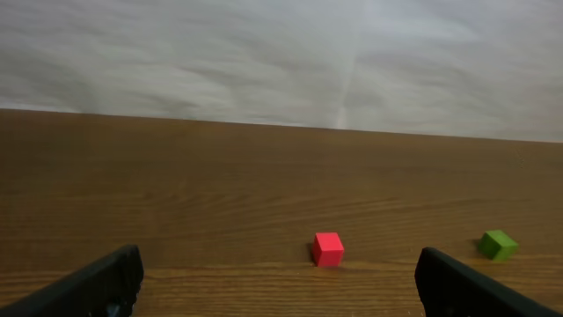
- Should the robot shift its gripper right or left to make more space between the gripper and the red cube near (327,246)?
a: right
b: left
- b
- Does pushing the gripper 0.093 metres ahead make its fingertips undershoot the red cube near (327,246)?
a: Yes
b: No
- a
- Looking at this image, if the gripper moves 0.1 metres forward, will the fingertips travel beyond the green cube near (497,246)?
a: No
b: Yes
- a
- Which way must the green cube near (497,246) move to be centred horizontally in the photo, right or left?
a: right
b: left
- b
